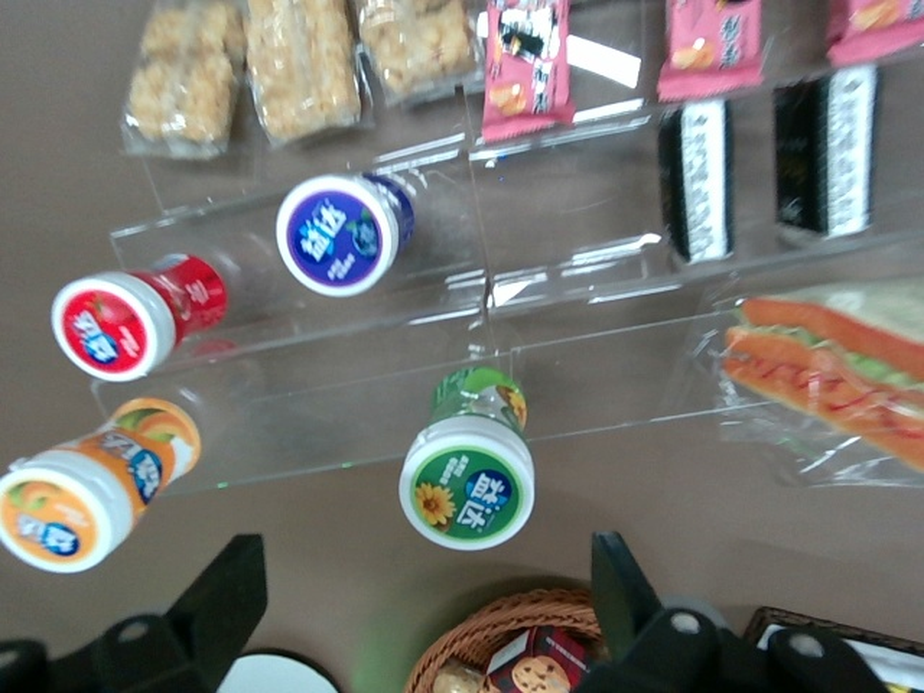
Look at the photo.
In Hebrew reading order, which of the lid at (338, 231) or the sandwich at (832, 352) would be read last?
the lid

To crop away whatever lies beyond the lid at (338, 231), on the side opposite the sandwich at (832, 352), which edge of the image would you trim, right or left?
left

